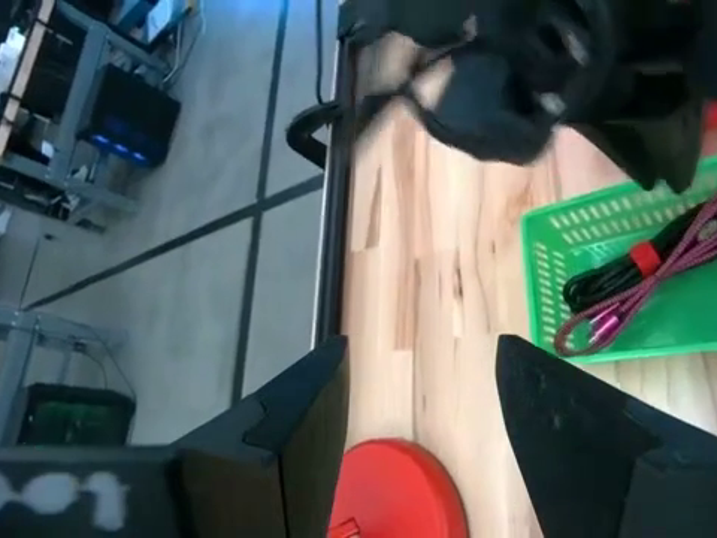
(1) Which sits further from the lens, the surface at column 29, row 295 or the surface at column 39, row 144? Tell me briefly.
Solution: The surface at column 29, row 295, by depth.
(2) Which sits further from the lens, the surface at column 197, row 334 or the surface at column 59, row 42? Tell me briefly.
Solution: The surface at column 59, row 42, by depth.
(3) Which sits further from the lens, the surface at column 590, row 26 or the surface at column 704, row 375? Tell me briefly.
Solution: The surface at column 704, row 375, by depth.
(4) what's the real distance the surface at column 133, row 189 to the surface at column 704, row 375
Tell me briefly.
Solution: About 12.5 ft apart.
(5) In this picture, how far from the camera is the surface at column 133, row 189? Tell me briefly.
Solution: Close to 11.7 ft.
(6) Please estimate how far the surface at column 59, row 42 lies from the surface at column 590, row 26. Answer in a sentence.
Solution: The distance is about 12.7 ft.
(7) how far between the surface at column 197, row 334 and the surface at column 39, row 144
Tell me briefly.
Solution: Around 5.5 ft, point to point.
